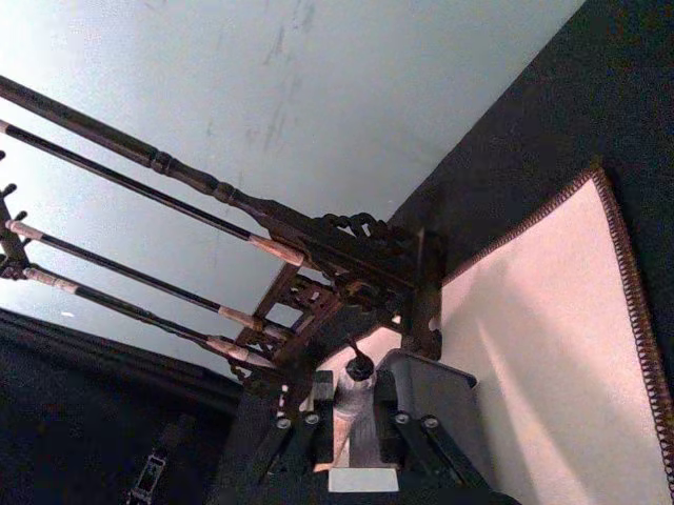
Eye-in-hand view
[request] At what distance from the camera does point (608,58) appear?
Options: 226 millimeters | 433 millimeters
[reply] 226 millimeters
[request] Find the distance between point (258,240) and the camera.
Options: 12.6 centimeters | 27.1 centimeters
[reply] 27.1 centimeters
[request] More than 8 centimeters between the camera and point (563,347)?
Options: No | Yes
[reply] Yes
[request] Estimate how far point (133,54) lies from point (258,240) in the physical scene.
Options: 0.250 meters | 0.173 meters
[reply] 0.250 meters
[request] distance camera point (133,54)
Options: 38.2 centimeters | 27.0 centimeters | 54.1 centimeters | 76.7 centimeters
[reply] 38.2 centimeters
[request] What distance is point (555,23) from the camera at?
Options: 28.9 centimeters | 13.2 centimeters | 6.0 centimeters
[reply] 28.9 centimeters
